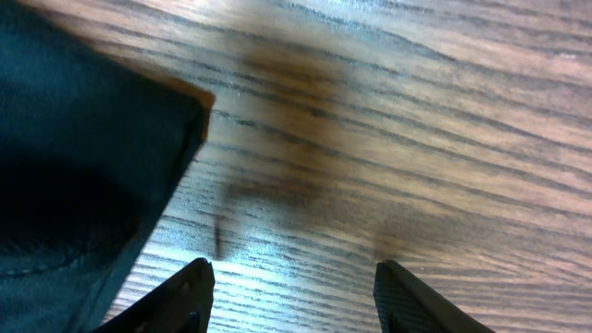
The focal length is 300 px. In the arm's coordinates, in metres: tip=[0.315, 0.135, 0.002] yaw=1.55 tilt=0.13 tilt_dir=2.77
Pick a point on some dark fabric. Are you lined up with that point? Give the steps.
Dark fabric: at (102, 129)
Where the gripper would land: (291, 255)
Error right in the picture ≈ -0.055 m
Error up in the picture ≈ 0.046 m
Picture right, in the arm's axes = (cos(yaw), sin(yaw)) = (cos(1.55), sin(1.55)) = (0.021, 1.000)
Picture up, in the arm's axes = (-sin(yaw), cos(yaw)) = (-1.000, 0.021)
Move = error right × picture right + error up × picture up = -0.055 × (0.021, 1.000) + 0.046 × (-1.000, 0.021) = (-0.047, -0.054) m
New position = tip + move = (0.315, 0.135) + (-0.047, -0.054) = (0.268, 0.081) m
Length of the move = √((-0.047)² + (-0.054)²) = 0.072 m
Lined up (within 0.02 m)? 0.072 ≥ 0.02, so no
